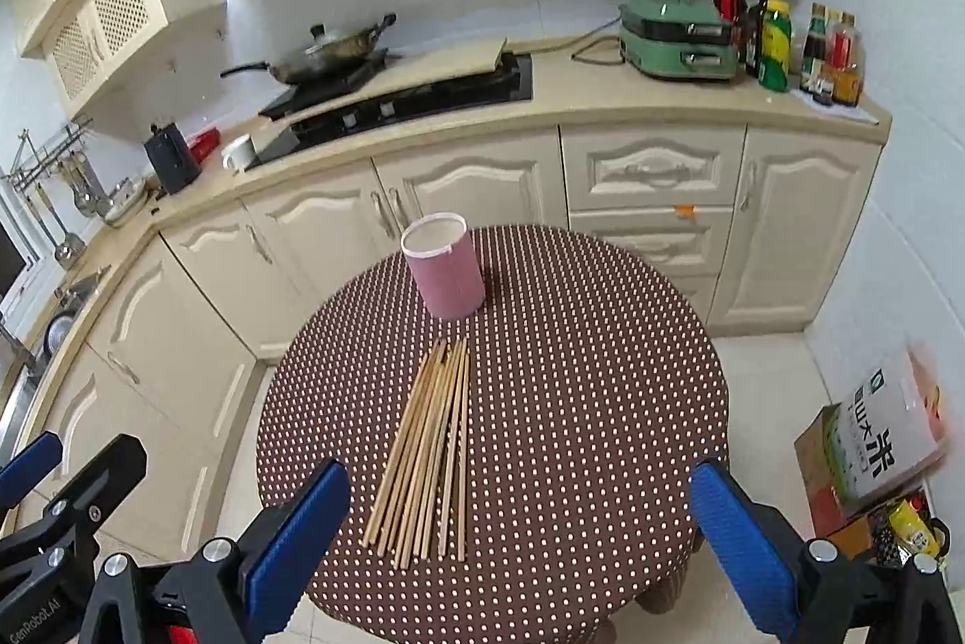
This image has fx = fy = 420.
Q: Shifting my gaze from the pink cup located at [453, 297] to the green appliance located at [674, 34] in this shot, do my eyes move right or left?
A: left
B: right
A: B
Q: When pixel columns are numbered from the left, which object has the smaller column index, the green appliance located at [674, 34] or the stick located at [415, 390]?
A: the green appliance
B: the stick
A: B
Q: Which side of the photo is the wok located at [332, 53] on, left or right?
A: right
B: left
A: B
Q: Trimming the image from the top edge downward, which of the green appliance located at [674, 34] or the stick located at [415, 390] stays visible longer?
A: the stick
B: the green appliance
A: A
